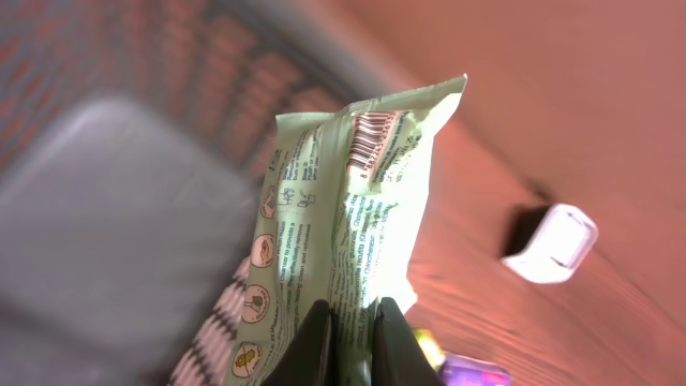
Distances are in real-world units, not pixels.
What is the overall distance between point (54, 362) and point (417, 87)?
1.892 feet

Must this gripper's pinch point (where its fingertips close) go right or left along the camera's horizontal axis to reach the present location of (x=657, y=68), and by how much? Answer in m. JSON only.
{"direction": "right", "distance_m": 0.361}

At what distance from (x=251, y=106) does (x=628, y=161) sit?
0.553 metres

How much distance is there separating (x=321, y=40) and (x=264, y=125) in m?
0.166

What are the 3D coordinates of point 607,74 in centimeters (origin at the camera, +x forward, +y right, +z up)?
(43.1, 32.8, 15.0)

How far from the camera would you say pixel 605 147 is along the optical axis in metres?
0.514

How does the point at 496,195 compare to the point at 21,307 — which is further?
the point at 496,195

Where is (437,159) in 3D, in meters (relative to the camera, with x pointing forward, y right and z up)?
(0.576, 0.154, 0.058)

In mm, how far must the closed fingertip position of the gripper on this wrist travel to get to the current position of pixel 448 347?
504

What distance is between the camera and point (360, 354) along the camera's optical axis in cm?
6.5

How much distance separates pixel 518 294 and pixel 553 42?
0.407m

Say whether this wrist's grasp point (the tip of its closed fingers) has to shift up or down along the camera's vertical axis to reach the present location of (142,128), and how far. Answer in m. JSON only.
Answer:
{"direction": "up", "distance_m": 0.106}

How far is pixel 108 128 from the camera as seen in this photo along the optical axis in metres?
0.364

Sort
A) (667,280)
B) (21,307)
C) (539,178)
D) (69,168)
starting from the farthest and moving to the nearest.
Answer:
1. (667,280)
2. (539,178)
3. (69,168)
4. (21,307)

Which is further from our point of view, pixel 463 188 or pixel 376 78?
pixel 463 188

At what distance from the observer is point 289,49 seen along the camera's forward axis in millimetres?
493

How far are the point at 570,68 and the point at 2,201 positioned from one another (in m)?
0.647

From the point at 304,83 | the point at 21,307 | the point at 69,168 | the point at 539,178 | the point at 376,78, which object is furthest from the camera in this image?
the point at 539,178

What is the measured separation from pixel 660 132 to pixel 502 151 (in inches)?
8.60

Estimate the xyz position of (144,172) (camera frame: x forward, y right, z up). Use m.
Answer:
(0.373, -0.216, 0.024)

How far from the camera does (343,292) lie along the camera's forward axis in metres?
0.084

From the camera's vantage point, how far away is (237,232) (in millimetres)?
400

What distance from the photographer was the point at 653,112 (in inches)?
17.30

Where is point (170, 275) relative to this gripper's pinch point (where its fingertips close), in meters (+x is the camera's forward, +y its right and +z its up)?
(0.272, -0.183, -0.052)

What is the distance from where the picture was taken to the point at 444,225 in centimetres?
56.0

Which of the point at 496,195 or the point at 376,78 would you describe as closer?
the point at 376,78

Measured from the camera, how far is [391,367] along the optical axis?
0.201 ft
